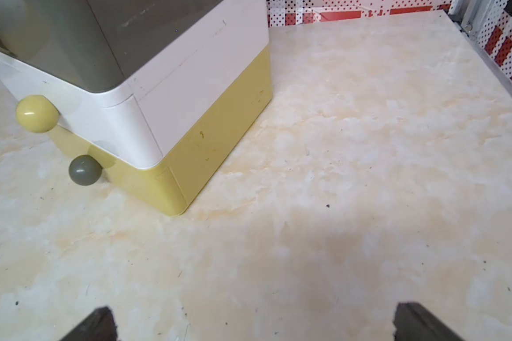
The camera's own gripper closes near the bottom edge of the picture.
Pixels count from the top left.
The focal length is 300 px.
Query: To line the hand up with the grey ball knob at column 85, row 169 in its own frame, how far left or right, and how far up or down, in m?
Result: 0.166 meters to the left / 0.048 meters down.
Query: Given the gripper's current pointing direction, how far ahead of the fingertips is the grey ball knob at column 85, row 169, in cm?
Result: 18.9 centimeters.
